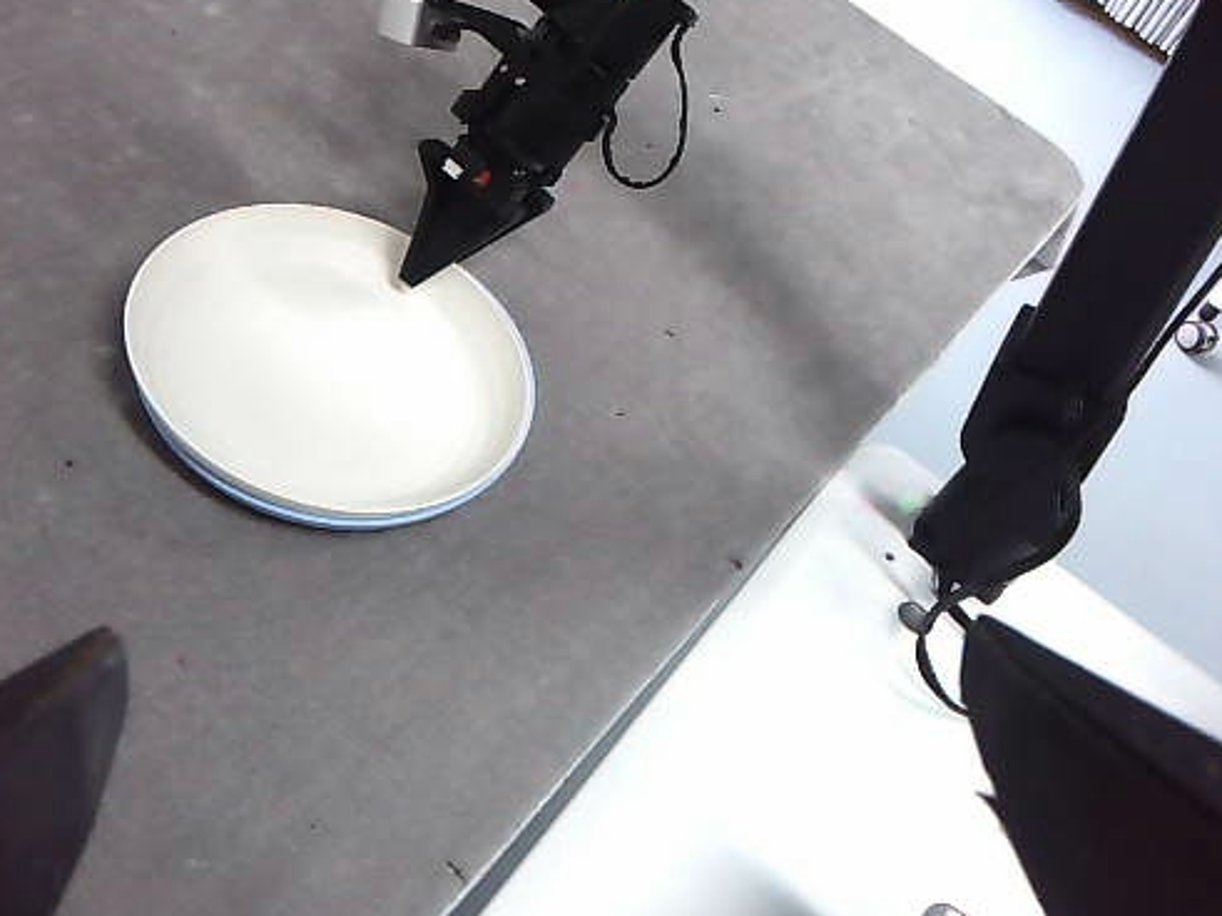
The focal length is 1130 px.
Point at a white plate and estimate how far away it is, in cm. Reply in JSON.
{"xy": [349, 399], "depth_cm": 57.3}
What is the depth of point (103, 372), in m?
0.550
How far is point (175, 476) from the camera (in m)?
0.525
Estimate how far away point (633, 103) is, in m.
0.845
